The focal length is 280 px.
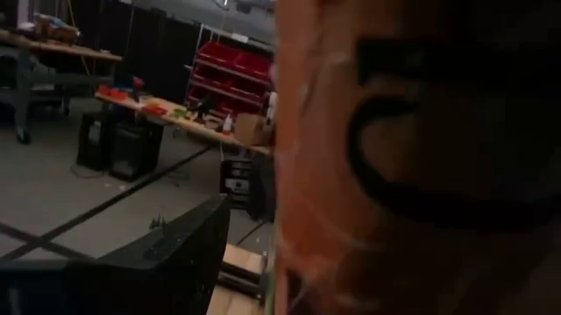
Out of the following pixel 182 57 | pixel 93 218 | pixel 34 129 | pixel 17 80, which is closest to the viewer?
pixel 93 218

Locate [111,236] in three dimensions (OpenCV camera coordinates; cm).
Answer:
(-121.0, 54.4, 199.3)

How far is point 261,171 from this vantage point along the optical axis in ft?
0.996

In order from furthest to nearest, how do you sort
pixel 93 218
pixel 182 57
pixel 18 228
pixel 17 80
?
1. pixel 182 57
2. pixel 17 80
3. pixel 93 218
4. pixel 18 228

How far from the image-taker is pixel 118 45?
12.651ft

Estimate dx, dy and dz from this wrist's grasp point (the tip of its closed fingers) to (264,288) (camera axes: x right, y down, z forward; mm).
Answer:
(-59, 329, 656)

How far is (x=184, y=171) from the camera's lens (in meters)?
3.396

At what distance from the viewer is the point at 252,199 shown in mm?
315

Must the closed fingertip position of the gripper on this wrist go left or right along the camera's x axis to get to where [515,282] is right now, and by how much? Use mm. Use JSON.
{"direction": "right", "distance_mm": 34}

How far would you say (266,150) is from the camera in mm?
2715

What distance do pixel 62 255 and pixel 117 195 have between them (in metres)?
0.811

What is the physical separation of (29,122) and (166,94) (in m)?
1.544

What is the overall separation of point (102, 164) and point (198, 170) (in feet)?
3.505

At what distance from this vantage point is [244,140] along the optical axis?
8.811ft

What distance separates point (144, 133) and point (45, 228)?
1151 mm

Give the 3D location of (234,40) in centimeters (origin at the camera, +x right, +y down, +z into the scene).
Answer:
(-71.0, -177.0, 418.4)

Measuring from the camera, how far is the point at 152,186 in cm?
281.8

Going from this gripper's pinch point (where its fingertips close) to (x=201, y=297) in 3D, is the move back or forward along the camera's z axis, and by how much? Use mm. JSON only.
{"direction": "back", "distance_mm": 30}

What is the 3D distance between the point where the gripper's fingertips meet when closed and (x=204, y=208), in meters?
0.040

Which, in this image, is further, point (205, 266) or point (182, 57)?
point (182, 57)

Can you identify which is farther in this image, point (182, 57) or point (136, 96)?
point (182, 57)

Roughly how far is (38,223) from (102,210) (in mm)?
412

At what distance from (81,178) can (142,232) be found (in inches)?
36.72

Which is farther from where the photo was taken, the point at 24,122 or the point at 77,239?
the point at 24,122

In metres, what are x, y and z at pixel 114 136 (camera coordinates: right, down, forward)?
(-1.626, -0.233, 2.725)

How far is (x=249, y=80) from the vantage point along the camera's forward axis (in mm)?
3883

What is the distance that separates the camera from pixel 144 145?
9.127 ft
